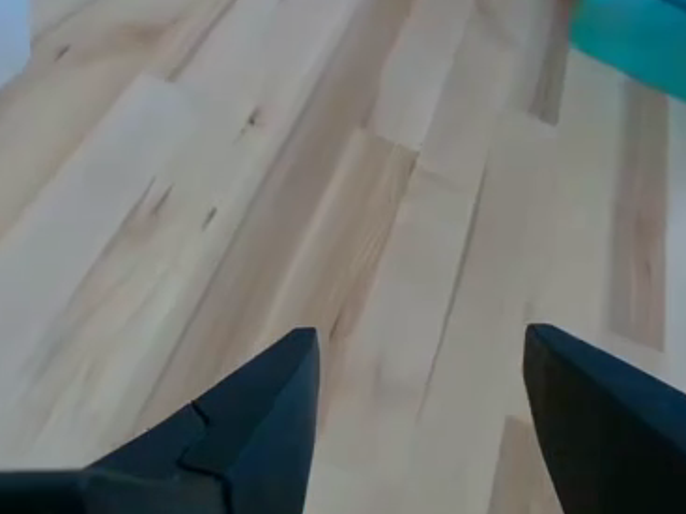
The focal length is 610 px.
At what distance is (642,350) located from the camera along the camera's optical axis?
1.146 ft

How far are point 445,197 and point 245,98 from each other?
0.139m

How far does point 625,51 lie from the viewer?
473 millimetres

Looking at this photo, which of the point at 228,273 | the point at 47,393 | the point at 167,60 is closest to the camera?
the point at 47,393

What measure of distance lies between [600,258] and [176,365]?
26.3 centimetres

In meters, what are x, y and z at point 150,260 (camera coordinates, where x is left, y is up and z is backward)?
(0.097, -0.002, -0.309)

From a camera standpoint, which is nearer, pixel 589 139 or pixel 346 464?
pixel 346 464

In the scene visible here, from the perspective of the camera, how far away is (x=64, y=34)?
37.2 cm

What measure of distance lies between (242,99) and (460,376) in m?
0.212

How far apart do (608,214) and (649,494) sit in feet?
1.206

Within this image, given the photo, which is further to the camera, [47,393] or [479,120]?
[479,120]

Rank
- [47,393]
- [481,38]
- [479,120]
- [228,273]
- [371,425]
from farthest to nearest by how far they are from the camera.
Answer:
[481,38] > [479,120] > [228,273] > [371,425] > [47,393]

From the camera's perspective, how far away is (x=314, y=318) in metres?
0.313

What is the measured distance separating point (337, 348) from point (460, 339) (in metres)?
0.069

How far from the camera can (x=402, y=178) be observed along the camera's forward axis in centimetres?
37.4

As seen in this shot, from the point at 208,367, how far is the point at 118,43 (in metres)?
0.219

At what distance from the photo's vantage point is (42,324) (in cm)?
28.0

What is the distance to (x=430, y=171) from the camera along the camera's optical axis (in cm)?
38.4

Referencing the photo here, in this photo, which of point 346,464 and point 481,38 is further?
point 481,38

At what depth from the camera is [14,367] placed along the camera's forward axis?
0.880 ft

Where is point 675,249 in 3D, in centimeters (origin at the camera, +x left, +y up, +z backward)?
(-22.4, 0.5, -39.8)

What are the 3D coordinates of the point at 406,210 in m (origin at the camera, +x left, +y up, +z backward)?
(-0.038, 0.028, -0.363)

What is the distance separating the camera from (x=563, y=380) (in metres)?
0.087
